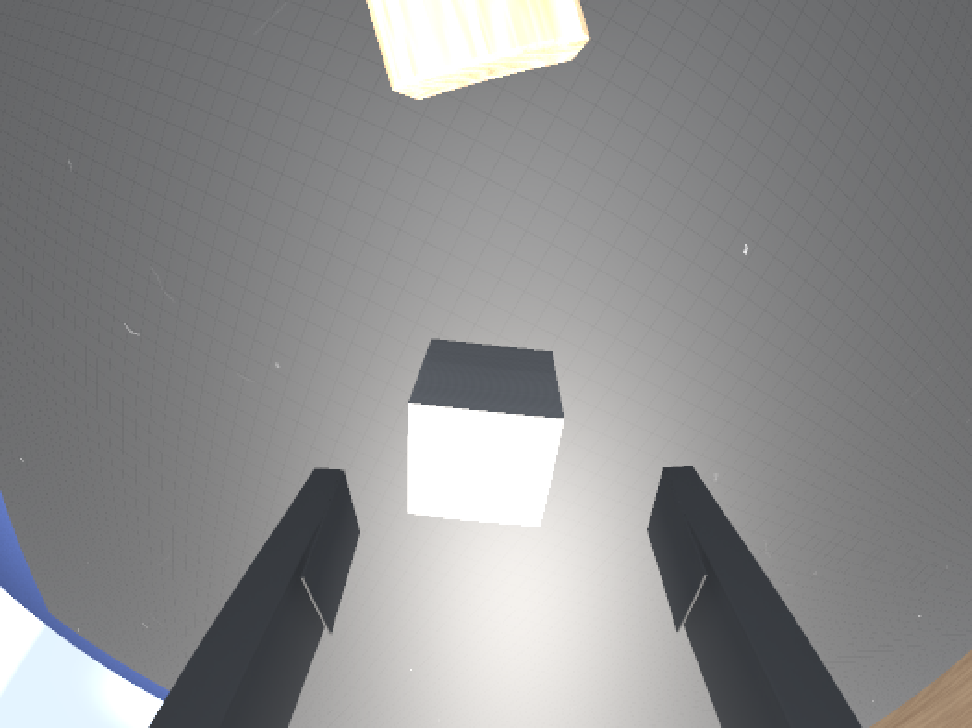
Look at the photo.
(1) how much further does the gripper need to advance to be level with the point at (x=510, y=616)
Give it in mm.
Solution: 55 millimeters
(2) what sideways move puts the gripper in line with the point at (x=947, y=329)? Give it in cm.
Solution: right 20.7 centimeters
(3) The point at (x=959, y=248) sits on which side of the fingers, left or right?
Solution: right
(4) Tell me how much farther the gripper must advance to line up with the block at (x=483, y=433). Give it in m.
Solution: 0.017 meters
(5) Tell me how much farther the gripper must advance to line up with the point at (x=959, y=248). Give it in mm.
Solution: 56 millimeters
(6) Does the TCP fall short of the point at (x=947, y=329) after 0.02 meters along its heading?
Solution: yes
